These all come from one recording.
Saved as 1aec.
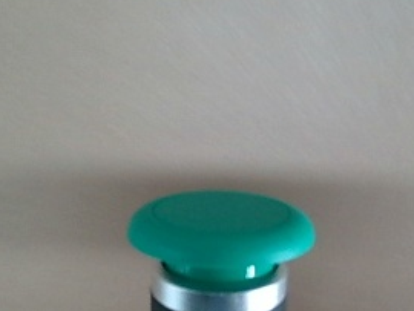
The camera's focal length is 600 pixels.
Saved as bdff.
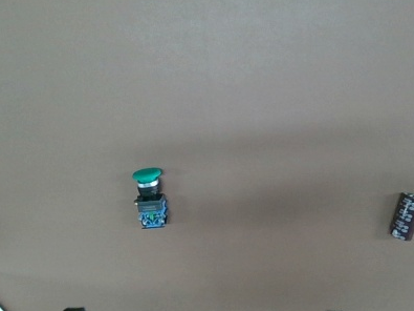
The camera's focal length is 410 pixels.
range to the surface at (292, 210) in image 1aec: 12.9 centimetres
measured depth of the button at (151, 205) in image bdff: 54.8 centimetres
